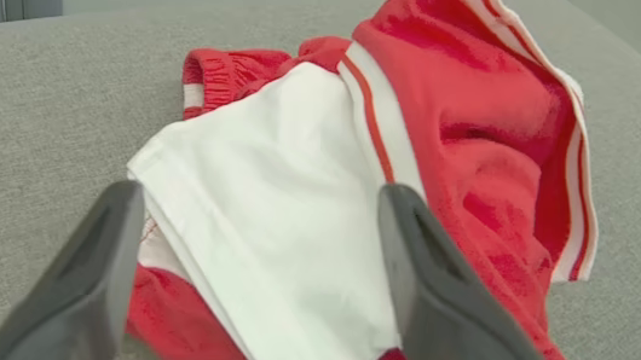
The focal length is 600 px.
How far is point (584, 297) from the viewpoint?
1.161 ft

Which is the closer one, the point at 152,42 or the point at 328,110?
the point at 328,110

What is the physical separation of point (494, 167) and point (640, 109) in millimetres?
380

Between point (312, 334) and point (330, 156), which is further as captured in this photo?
point (330, 156)

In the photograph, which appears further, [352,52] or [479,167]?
[352,52]

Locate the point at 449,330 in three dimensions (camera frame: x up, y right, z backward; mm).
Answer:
(-20, 17, -83)

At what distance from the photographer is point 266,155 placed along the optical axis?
0.217 meters

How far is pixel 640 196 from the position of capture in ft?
1.437

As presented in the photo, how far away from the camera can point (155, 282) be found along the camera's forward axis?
0.206m

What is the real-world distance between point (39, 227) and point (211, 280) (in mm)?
119

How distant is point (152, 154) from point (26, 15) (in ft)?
1.781

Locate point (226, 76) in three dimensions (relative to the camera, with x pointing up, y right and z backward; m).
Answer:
(0.055, -0.050, -0.312)

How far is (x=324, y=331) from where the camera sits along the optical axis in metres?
0.188

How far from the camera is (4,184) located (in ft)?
0.896

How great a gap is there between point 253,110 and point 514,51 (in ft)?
0.358

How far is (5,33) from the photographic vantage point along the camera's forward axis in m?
0.371

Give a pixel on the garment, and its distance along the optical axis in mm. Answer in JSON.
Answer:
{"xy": [473, 117], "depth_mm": 219}

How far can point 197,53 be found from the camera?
0.327 meters
